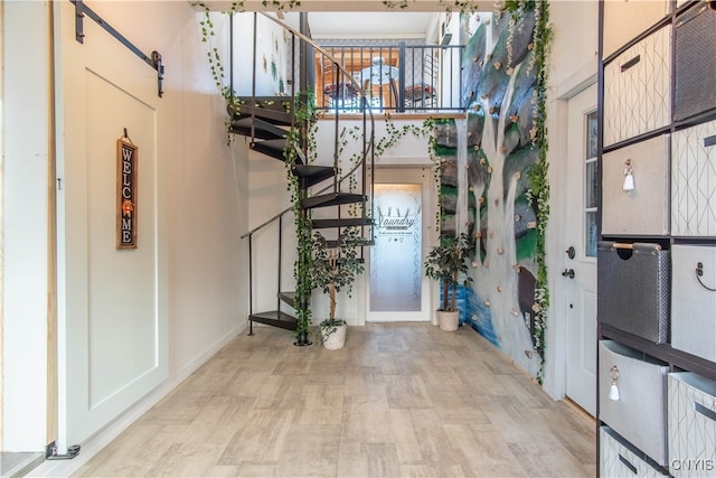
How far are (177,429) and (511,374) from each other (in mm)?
2464

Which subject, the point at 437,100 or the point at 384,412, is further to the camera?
the point at 437,100

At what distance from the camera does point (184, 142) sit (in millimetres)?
2717

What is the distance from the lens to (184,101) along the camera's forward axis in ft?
8.83

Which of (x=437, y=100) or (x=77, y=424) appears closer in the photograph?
(x=77, y=424)

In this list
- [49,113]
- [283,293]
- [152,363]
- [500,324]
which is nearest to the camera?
[49,113]

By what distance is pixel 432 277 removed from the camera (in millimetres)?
4203

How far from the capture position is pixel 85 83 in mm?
1631

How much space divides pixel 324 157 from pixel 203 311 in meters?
2.34

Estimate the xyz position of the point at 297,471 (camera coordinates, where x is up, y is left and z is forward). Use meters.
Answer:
(-1.13, 0.30, 1.64)

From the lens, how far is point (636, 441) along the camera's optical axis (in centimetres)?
116

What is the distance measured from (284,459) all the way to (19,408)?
1234 mm

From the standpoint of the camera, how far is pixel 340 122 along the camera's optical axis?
430 centimetres

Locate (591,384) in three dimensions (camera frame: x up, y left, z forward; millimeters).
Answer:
(-895, -1435, 2084)

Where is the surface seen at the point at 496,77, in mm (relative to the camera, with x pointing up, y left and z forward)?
(1575, -1351, 3312)

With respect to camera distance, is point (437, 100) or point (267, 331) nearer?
point (267, 331)

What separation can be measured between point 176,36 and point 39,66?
4.25ft

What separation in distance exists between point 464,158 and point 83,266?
12.9ft

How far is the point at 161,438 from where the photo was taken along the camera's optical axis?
6.30 feet

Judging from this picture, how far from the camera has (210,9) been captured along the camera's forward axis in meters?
2.89

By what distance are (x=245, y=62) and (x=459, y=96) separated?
111 inches

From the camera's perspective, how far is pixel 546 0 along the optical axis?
239 centimetres

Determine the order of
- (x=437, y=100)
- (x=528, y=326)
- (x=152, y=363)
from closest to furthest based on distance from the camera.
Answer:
(x=152, y=363)
(x=528, y=326)
(x=437, y=100)
